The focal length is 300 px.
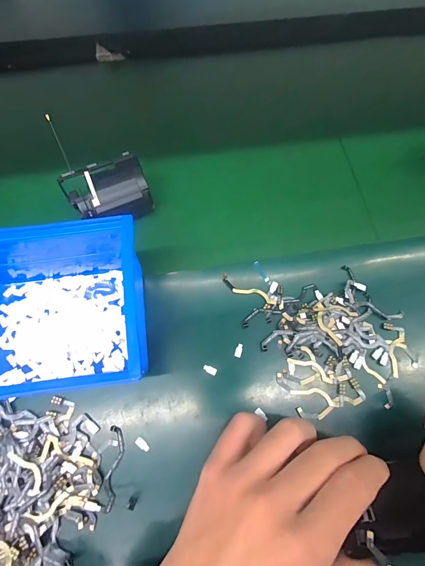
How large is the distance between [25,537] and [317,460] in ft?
0.635

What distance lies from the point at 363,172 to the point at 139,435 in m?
0.329

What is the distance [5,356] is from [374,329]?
0.297m

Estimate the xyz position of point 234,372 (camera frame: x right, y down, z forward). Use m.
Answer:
(0.017, 0.071, 0.243)

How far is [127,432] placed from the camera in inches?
8.92

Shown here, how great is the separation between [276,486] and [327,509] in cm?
2.6

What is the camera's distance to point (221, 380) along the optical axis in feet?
0.790

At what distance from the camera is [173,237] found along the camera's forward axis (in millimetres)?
292

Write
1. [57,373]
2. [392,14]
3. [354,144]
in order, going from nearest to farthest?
[57,373] → [354,144] → [392,14]

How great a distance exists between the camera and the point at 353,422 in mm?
231

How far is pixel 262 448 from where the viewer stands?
186 mm

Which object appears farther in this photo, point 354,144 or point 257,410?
point 354,144

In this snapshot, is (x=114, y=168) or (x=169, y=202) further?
(x=169, y=202)

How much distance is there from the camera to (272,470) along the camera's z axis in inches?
6.83

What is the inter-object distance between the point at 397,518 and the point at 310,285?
173 millimetres

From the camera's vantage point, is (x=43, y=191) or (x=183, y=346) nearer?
(x=183, y=346)

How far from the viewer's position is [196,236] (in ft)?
0.966

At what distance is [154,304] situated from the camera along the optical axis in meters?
0.254

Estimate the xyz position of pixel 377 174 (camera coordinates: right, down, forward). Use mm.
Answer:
(175, -115, 324)

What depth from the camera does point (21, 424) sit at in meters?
0.219

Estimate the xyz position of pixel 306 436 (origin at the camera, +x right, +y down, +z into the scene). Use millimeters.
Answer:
(59, 96, 191)

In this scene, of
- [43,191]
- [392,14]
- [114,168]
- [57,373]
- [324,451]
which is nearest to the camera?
[324,451]

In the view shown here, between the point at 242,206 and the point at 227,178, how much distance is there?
0.125 feet
